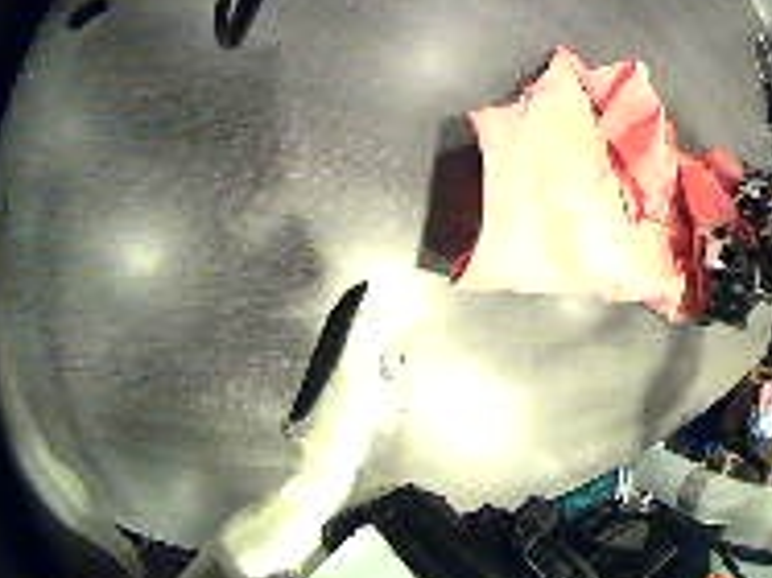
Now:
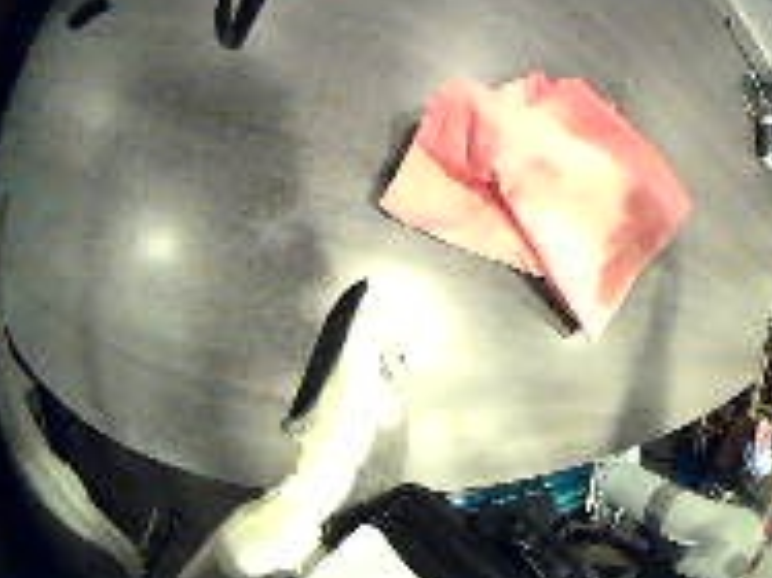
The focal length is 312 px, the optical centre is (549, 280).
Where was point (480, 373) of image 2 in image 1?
[525, 399]
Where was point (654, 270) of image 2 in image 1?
hidden
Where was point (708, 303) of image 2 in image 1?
hidden
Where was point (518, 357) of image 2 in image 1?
[562, 374]
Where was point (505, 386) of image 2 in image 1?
[550, 406]
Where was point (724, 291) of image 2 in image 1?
hidden
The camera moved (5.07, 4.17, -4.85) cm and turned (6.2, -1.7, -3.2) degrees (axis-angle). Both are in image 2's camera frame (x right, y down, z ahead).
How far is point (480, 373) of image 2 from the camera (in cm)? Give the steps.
Same point in image 1: (525, 399)
Lens distortion: small
Without the rotation = (525, 399) rotated by (-6.2, 1.7, 3.2) degrees = (525, 438)
Parallax in y = 438 − 373 = 65 px
Pixels from centre = 438 − 280 = 158 px
Depth = (focal length × move down − pixels from centre × move ahead) / parallax = (312 × 4.17 − 158 × (-4.85)) / 65 = (1301.04 − (-766.3)) / 65 = 2067.34 / 65 = 31.8 cm
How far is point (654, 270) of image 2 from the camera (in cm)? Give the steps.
Same point in image 1: hidden, so can't triangulate
Depth ≈ 47.5 cm
